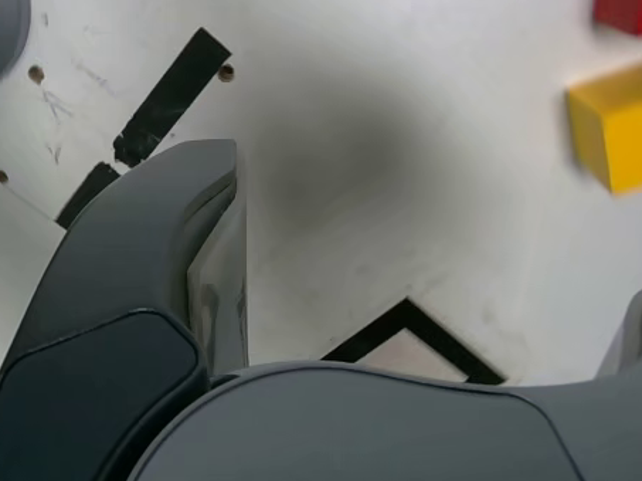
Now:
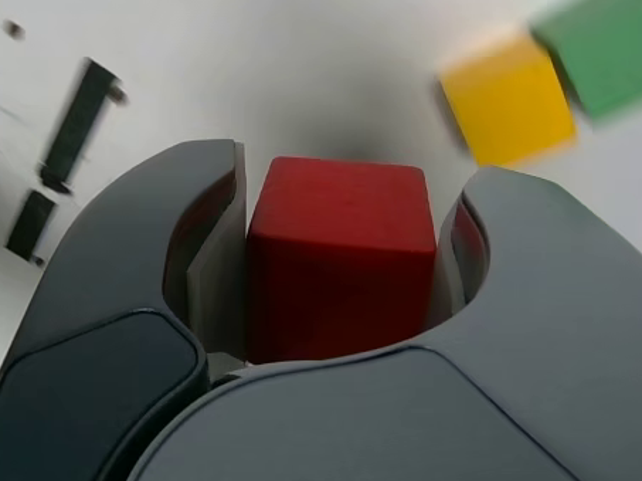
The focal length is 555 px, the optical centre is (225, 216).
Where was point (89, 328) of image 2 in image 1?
on the gripper
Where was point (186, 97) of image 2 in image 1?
[301, 82]
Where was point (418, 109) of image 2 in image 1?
[539, 123]
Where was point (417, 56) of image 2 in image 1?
[552, 69]
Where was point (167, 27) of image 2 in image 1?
[300, 6]
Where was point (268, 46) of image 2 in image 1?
[403, 40]
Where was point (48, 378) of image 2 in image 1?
on the gripper
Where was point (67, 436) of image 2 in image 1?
on the gripper
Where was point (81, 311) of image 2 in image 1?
on the gripper
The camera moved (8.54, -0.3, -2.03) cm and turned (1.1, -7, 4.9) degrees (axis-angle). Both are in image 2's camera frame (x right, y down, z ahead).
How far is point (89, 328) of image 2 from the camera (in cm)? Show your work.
In image 1: it moves with the camera, so can't triangulate
Depth ≈ 7.5 cm
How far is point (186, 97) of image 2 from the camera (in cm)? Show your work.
In image 1: (301, 82)
Lens distortion: small
Corrected for the turn = (301, 82) rotated by (-1.1, 7, -4.9) degrees = (359, 81)
Disparity in x = 359 − 186 = 173 px
Pixels from centre = 359 − 225 = 134 px
Depth = (focal length × move right − pixels from centre × move ahead) / disparity = (555 × 8.54 − 134 × (-2.03)) / 173 = (4739.7 − (-272.02)) / 173 = 5011.72 / 173 = 29.0 cm
